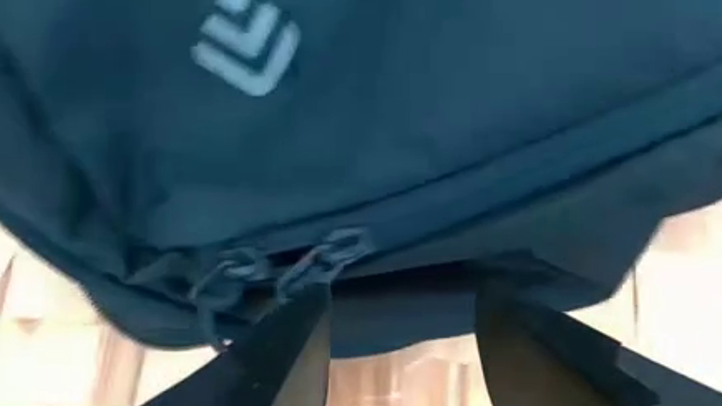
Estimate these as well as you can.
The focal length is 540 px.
point (15, 338) further than 30 centimetres from cam
Answer yes or no.
No.
What's the depth of point (588, 314) in this frame (centimetres)? Don't use digits.
Twenty-three centimetres.
I need to know: is point (702, 345) nearer the camera than point (455, 186) is? Answer yes or no.
No.
Tell me the distance between point (15, 338) and point (455, 186). (in centimetres) Don't use digits.
Eighteen centimetres.
Between point (649, 257) and point (32, 315), which is at greater depth?
Point (649, 257).
Please tell me the depth of point (404, 355) as seen from the camera. (in centimetres) Don't use digits.
Twenty-two centimetres.
need distance point (649, 257) to point (588, 314)
(in centimetres) Don't use digits.
Four centimetres.
